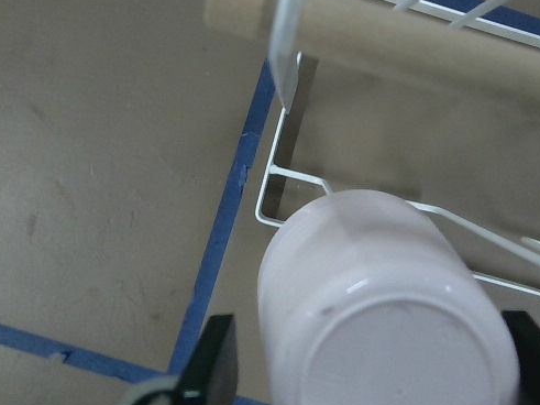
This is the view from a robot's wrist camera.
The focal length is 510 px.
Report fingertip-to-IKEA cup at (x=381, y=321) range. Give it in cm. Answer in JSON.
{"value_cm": 5.2}
